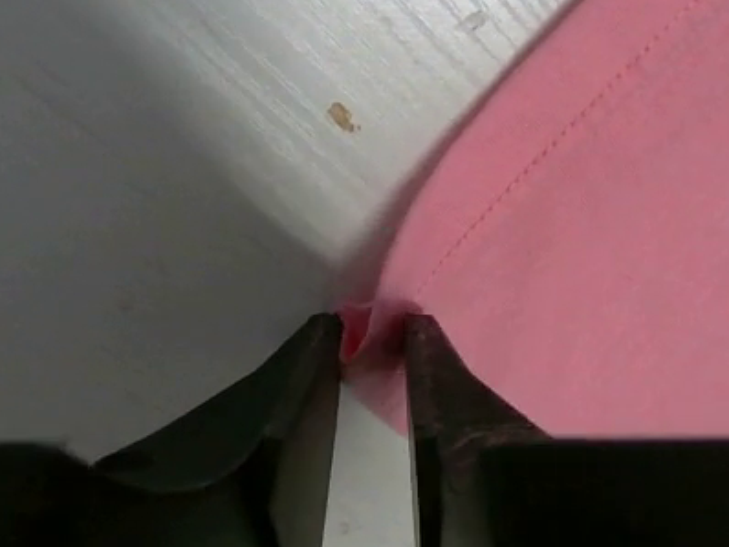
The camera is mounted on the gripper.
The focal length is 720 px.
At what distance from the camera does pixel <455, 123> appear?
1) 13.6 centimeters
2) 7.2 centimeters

1

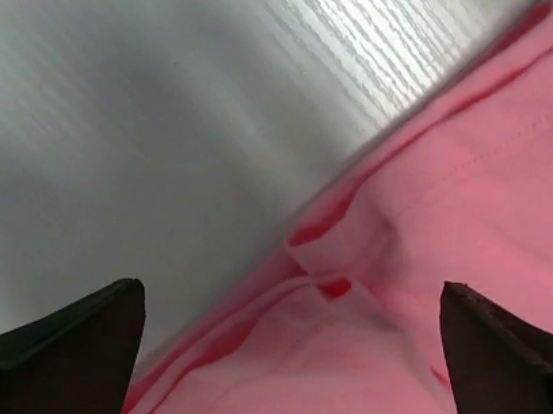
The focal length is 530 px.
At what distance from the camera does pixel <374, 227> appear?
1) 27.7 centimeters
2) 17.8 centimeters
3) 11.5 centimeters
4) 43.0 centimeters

2

